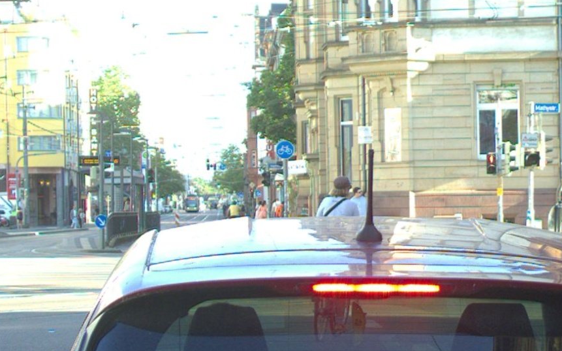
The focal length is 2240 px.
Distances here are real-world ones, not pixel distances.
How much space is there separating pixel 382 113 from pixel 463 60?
6.05m

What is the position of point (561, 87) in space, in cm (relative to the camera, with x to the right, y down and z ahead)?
(785, -244, 6239)

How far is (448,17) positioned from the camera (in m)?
62.7

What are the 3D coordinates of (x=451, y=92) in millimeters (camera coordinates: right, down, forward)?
(4790, -2310, 62764)

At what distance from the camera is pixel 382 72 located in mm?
63571

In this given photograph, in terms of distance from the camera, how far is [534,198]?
62.4 m

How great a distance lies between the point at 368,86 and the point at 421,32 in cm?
727

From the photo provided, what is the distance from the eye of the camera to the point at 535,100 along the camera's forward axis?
62.7 meters

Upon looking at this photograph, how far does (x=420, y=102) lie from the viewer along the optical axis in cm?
6305

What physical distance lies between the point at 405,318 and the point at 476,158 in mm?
58458

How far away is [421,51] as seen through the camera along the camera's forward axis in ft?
204

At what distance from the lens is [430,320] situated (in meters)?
4.39

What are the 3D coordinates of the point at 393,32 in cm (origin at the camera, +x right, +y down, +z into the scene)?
(318, -400, 6316)

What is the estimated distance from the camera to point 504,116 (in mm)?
68315

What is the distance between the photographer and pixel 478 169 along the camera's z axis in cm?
6266

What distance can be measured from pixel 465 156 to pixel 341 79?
15.5 m
